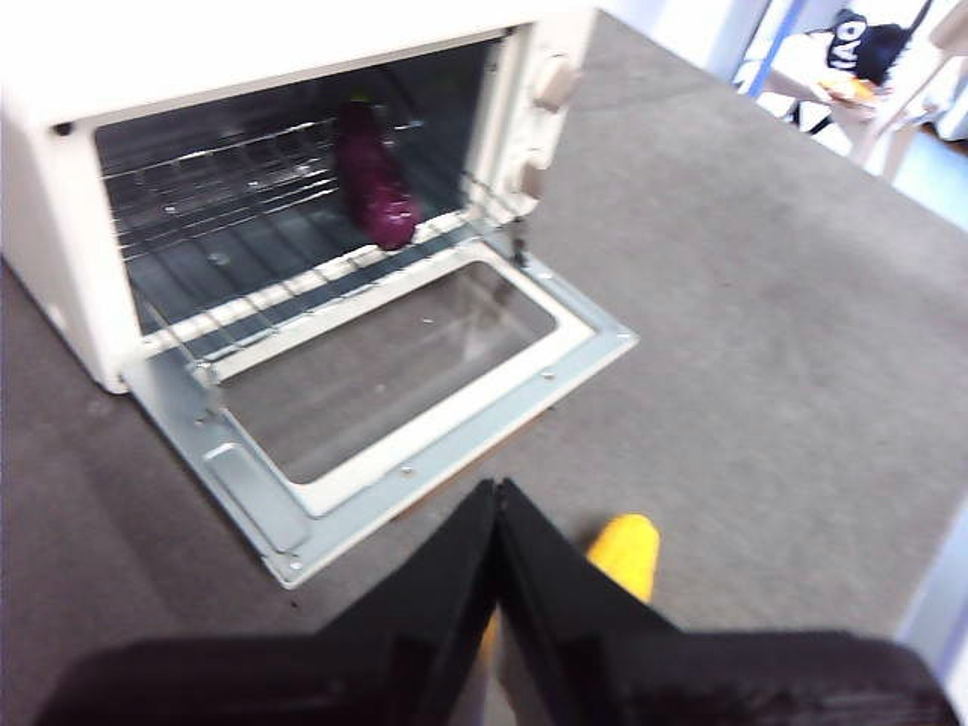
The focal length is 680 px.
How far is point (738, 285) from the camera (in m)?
0.640
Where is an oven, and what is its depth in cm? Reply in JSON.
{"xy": [324, 369], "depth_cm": 47.6}
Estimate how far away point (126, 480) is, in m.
0.394
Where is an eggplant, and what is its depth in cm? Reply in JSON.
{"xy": [381, 204], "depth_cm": 44.9}
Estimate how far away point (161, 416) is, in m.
0.369
